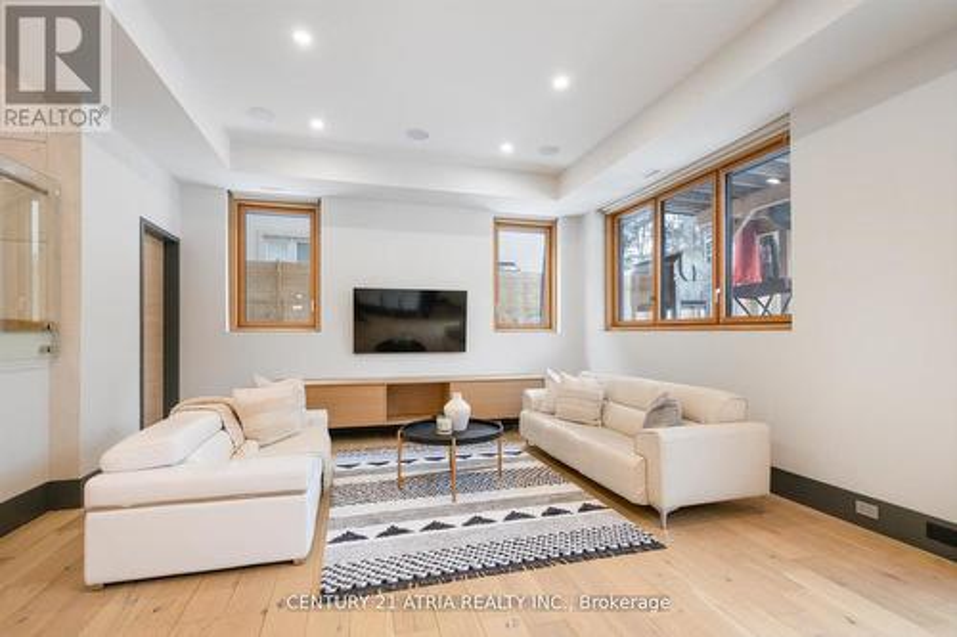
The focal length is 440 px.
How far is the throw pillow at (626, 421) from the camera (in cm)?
362.1
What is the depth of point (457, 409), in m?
3.473
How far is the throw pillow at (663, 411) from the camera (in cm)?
308.0
